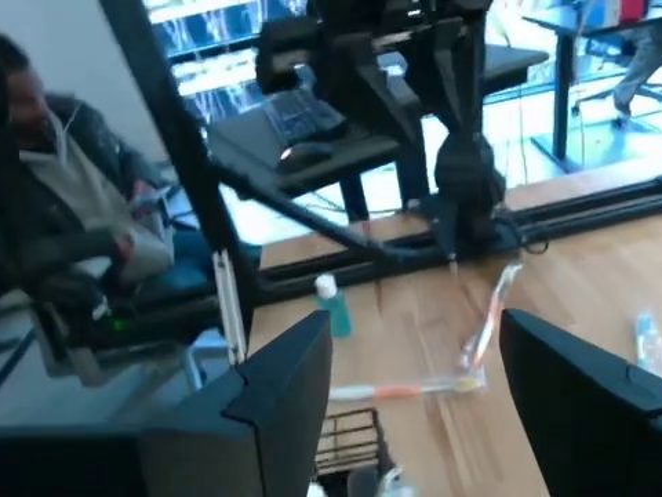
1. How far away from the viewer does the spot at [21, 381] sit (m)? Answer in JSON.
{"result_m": 2.114}
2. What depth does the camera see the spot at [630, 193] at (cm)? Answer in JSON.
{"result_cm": 68.0}
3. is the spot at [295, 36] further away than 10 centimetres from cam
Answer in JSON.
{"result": true}
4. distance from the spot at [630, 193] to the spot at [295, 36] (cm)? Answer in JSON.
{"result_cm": 65.8}
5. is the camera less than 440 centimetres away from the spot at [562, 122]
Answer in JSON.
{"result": true}
